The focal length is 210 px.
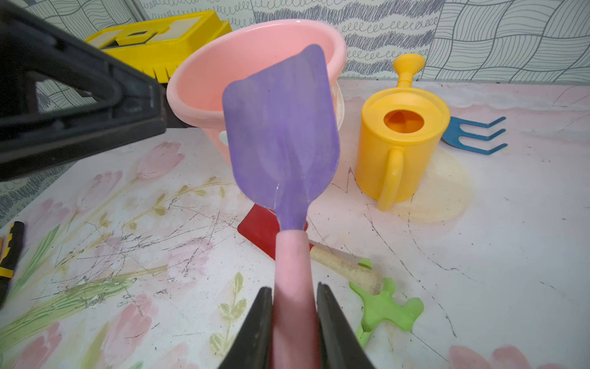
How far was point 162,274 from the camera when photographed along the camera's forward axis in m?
0.31

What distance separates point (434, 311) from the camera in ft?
0.75

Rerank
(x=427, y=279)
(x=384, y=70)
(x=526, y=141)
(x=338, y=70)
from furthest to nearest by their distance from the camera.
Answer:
(x=384, y=70)
(x=526, y=141)
(x=427, y=279)
(x=338, y=70)

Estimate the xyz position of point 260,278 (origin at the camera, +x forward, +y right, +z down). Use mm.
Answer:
(280, -43, 124)

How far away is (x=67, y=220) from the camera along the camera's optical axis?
1.338ft

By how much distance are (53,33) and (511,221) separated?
0.42 meters

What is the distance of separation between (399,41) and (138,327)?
0.67 meters

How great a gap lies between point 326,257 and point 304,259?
17.8 cm

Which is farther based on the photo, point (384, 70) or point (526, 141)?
point (384, 70)

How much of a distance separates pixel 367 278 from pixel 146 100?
0.765ft

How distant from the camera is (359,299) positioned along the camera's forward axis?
0.25 m

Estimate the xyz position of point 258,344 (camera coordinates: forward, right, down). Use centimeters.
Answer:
(6.3, -1.0, 4.7)

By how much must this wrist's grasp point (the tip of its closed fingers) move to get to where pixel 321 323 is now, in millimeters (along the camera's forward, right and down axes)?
(-18, 10, -1)

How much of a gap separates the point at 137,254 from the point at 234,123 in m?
0.32

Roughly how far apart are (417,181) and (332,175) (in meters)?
0.23

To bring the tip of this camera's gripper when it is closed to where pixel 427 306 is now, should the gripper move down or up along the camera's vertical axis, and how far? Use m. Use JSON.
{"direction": "down", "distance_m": 0.082}

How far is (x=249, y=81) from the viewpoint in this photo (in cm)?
14.4

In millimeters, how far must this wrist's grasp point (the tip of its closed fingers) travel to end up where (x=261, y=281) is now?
202

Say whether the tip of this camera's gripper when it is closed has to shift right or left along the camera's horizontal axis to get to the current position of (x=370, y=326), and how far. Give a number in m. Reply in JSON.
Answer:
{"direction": "right", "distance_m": 0.084}

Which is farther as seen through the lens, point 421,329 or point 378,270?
point 378,270

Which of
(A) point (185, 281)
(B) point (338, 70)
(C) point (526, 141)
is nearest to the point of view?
(B) point (338, 70)

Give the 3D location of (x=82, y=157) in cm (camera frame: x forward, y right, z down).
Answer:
(9.6, -9.8, -1.0)

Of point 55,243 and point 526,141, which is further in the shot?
point 55,243

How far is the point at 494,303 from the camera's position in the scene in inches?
8.77

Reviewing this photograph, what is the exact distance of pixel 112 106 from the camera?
0.260ft

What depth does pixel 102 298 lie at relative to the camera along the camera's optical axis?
30.2cm

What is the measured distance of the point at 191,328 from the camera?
0.850ft
